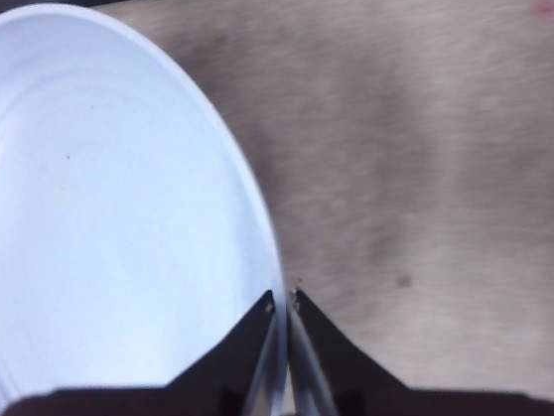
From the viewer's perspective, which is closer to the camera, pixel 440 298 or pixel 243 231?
pixel 243 231

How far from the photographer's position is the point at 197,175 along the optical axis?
0.526 feet

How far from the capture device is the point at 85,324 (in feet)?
0.628

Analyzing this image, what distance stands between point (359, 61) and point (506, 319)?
14.0 centimetres

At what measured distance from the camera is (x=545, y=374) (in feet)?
0.606

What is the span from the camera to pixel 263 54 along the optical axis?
24.7 centimetres

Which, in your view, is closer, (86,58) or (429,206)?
(86,58)

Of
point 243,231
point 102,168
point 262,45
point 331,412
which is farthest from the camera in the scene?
point 262,45

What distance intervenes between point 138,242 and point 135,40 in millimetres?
75

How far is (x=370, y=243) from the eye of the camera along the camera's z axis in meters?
0.216

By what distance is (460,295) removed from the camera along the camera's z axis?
19.9 cm

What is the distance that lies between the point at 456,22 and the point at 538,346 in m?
0.151

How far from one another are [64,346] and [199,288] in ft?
0.249

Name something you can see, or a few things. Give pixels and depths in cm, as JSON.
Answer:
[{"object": "plate", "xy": [97, 226], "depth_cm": 18.6}]

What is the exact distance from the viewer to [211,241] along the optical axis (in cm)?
16.1

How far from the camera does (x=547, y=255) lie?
7.44 inches

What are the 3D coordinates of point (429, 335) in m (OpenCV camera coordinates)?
(0.069, 0.058, 0.202)

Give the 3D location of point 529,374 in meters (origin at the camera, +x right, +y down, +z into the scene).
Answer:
(0.106, 0.070, 0.187)
